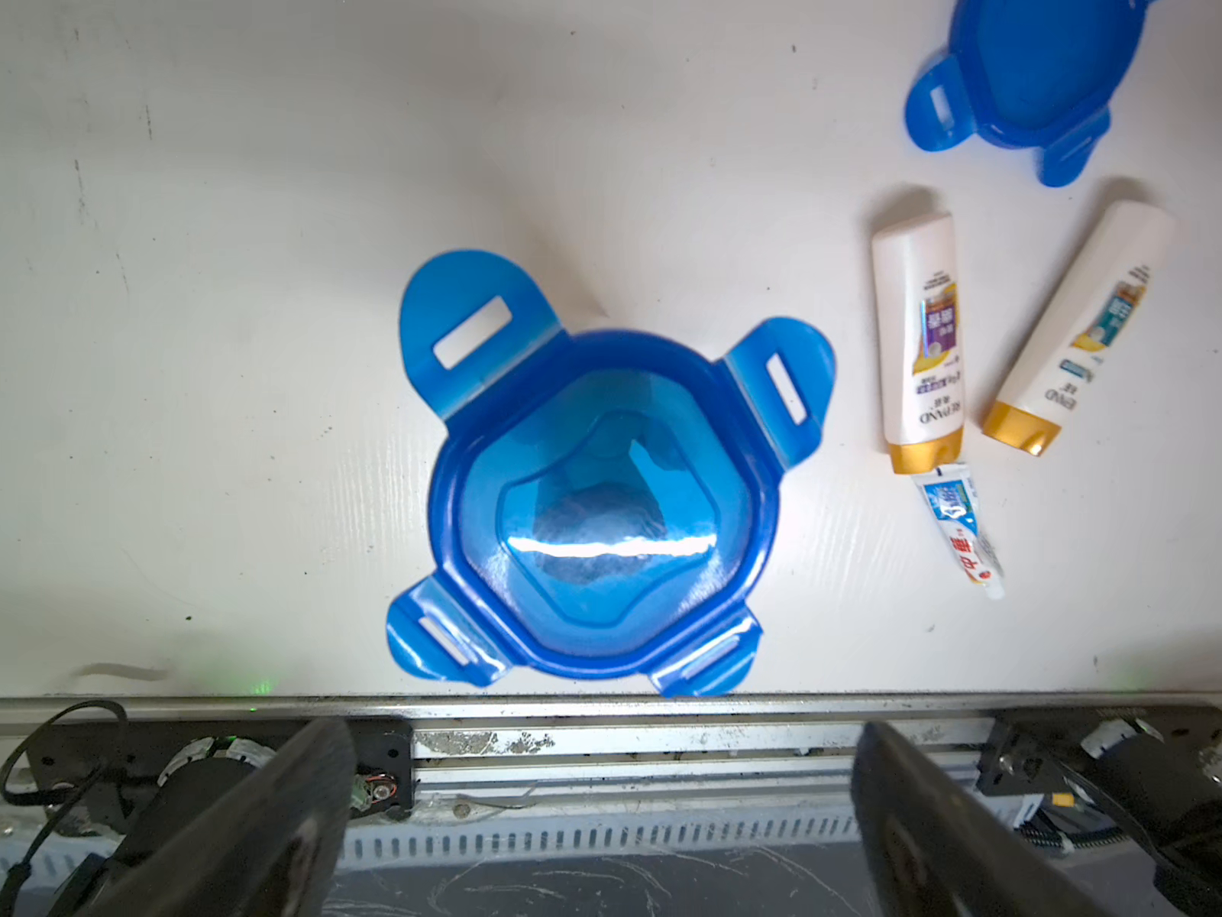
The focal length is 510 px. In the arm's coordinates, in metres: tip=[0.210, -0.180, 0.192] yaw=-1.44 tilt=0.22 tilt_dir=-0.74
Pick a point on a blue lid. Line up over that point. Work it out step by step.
Blue lid: pixel (1029, 74)
Spot straight below the gripper: (543, 443)
Gap right in the picture ≈ 0.220 m
Gap up in the picture ≈ 0.156 m
Picture right, in the arm's axes = (cos(yaw), sin(yaw)) = (cos(-1.44), sin(-1.44)) = (0.130, -0.991)
Picture up, in the arm's axes = (-sin(yaw), cos(yaw)) = (0.991, 0.130)
Move = gap right · picture right + gap up · picture up = 0.220 · (0.130, -0.991) + 0.156 · (0.991, 0.130) = (0.183, -0.198) m
New position = tip + move = (0.210, -0.180) + (0.183, -0.198) = (0.393, -0.378) m
Length of the move = √(0.183² + (-0.198)²) = 0.270 m
Lined up before moving (within 0.02 m)? 0.270 ≥ 0.02, so no
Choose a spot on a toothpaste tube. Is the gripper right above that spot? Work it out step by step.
Toothpaste tube: pixel (948, 485)
Spot straight below the gripper: (543, 443)
Gap right in the picture ≈ 0.225 m
Gap up in the picture ≈ -0.030 m
Picture right, in the arm's axes = (cos(yaw), sin(yaw)) = (cos(-1.44), sin(-1.44)) = (0.130, -0.991)
Picture up, in the arm's axes = (-sin(yaw), cos(yaw)) = (0.991, 0.130)
Move = gap right · picture right + gap up · picture up = 0.225 · (0.130, -0.991) + (-0.030) · (0.991, 0.130) = (0.000, -0.227) m
New position = tip + move = (0.210, -0.180) + (0.000, -0.227) = (0.210, -0.407) m
Length of the move = √(0.000² + (-0.227)²) = 0.227 m
Lined up (within 0.02 m)? 0.227 ≥ 0.02, so no
